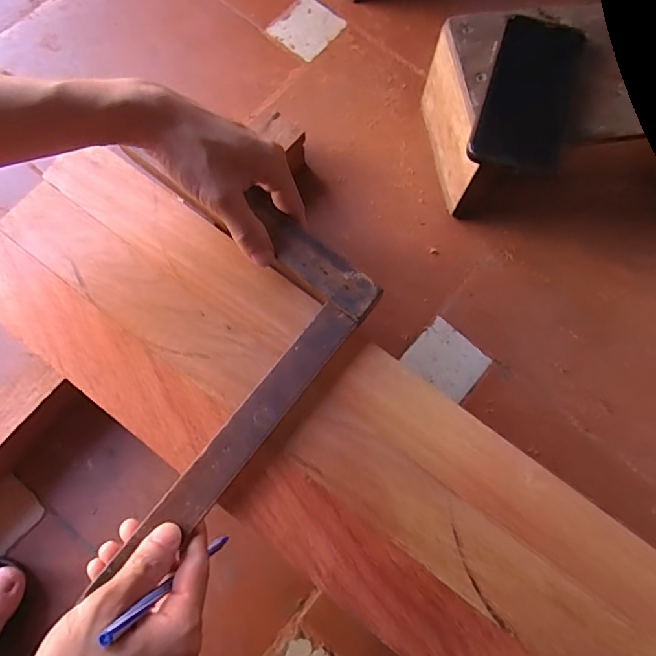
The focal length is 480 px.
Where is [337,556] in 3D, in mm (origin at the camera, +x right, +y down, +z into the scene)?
(7, 160, 335)

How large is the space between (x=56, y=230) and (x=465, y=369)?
0.389 m

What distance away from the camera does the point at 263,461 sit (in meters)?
0.346

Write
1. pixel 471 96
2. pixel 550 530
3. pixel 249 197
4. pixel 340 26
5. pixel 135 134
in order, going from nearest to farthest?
pixel 135 134
pixel 550 530
pixel 249 197
pixel 471 96
pixel 340 26

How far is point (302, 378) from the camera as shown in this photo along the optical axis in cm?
35.0

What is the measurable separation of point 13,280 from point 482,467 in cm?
38.8

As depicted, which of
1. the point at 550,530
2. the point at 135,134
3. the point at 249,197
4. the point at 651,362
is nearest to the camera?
the point at 135,134

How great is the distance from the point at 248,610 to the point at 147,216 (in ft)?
1.132

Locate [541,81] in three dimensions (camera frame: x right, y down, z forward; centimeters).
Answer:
(18.7, -21.6, 42.1)

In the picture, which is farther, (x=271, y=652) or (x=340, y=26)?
(x=340, y=26)

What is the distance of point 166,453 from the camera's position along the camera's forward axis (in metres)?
0.352

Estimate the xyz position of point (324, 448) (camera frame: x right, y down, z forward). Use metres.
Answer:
(-0.003, 0.088, 0.351)

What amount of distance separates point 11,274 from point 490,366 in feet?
1.424

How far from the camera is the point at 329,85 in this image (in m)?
0.565

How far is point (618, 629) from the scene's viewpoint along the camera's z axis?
32.6 centimetres

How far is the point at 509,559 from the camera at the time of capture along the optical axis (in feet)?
1.107

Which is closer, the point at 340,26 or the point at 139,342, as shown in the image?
the point at 139,342

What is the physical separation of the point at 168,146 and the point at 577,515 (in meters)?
0.386

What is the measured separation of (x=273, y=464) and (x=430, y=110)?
0.413m

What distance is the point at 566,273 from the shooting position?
0.514 meters

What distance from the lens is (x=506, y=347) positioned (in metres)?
0.489

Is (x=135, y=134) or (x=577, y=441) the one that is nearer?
(x=135, y=134)

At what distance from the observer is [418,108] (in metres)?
0.564
